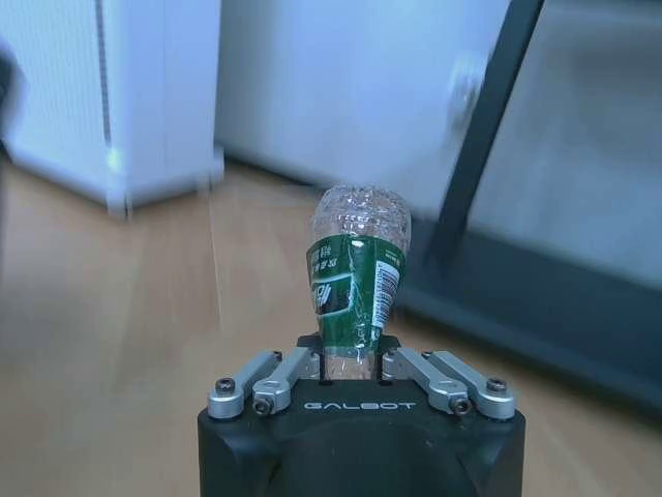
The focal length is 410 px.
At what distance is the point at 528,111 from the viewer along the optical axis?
0.87m

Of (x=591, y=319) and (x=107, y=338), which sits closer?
(x=107, y=338)

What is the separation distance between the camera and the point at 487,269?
2.500 feet

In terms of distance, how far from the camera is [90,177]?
0.83 metres

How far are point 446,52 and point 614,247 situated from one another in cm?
57.2

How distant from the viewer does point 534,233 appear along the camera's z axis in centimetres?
94.4

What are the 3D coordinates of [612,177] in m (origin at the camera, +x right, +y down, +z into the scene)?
(0.598, -0.155, 0.838)

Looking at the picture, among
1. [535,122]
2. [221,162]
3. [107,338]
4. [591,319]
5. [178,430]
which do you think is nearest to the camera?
[178,430]

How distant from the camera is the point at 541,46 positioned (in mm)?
824

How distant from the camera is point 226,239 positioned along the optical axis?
2.872 ft

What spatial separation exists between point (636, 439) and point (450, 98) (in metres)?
0.74

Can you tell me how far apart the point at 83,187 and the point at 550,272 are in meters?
1.05

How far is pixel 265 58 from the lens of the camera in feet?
3.73

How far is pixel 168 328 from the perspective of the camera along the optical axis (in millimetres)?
600

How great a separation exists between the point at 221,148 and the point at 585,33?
0.99 m

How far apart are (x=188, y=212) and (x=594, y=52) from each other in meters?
0.92

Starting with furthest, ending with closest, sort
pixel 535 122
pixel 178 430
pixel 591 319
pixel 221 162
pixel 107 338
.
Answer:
pixel 221 162
pixel 535 122
pixel 591 319
pixel 107 338
pixel 178 430

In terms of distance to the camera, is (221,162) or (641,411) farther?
(221,162)

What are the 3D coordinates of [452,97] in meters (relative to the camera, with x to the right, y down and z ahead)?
(0.287, -0.351, 0.920)

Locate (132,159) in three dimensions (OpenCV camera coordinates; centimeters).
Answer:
(-39.3, -18.6, 81.5)

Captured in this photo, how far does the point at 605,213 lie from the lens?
86.4 cm

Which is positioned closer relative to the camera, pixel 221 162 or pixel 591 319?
pixel 591 319

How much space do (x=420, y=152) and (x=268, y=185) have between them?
45.7 centimetres
